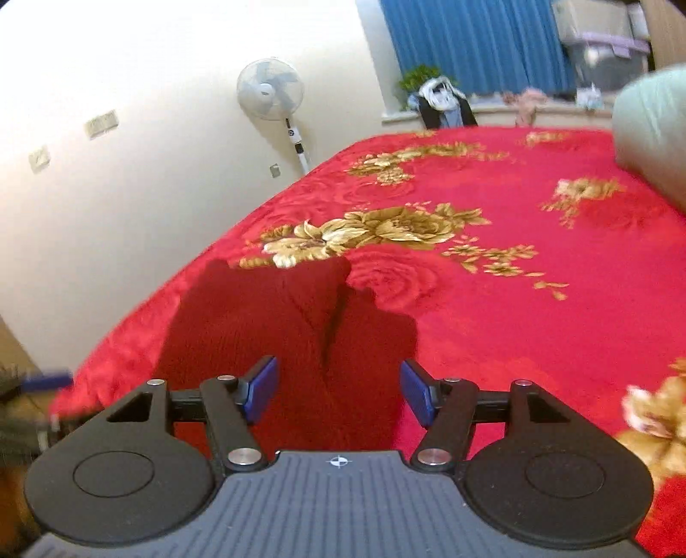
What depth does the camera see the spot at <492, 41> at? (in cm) Roughly 164.9 cm
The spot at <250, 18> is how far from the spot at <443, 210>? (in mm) Roughly 2111 mm
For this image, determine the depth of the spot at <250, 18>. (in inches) Roughly 61.6 in
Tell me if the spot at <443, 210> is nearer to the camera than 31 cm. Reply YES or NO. NO
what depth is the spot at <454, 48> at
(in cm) Roughly 182.9 cm
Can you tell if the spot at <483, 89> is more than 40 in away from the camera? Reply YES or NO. YES
